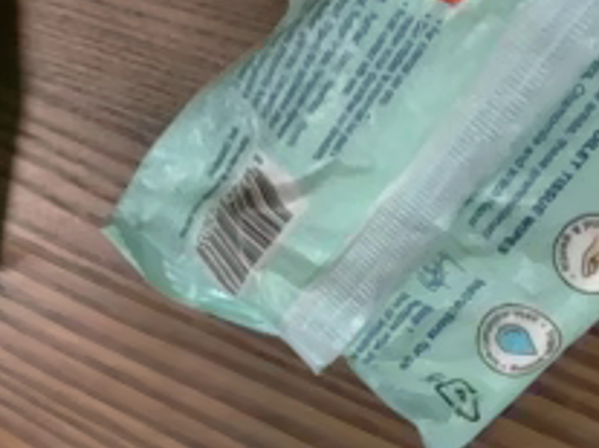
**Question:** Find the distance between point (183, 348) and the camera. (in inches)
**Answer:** Around 8.4 in.

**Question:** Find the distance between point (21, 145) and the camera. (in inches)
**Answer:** Around 8.3 in.

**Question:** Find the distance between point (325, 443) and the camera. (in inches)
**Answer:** Around 8.2 in.

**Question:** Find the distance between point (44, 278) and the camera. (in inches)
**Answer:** Around 8.7 in.

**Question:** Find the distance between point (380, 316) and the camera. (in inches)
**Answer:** Around 6.4 in.

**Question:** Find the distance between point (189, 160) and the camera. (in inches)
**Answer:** Around 7.0 in.

